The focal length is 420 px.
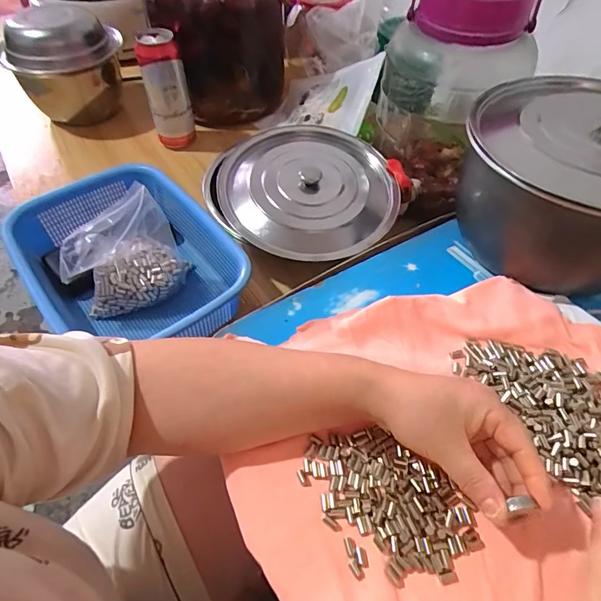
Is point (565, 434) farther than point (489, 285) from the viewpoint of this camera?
No

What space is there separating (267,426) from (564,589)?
223 millimetres

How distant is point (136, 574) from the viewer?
0.404 m

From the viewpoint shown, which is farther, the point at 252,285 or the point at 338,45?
the point at 338,45

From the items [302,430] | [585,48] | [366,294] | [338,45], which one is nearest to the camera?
[302,430]

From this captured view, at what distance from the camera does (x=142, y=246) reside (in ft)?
1.624

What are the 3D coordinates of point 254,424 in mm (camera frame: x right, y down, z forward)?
(-33, 89, 304)

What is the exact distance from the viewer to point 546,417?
343 millimetres

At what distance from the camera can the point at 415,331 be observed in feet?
1.307

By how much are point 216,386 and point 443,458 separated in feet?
0.532

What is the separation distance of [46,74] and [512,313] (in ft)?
2.462

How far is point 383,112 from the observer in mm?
555

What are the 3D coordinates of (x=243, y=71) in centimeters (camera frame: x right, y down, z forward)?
(-9.4, -37.9, 69.7)

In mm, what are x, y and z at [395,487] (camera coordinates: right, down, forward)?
(70, 137, 309)

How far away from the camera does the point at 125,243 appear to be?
491 mm

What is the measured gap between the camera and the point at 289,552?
292mm

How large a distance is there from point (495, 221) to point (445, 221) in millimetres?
82

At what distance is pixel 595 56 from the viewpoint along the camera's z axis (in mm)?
527

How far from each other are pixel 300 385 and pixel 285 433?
0.141 feet

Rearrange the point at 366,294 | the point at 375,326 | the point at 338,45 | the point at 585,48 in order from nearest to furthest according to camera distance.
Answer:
the point at 375,326 < the point at 366,294 < the point at 585,48 < the point at 338,45

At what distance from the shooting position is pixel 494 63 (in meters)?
0.489

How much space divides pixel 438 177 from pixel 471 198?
175 mm

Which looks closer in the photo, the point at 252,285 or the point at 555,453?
the point at 555,453
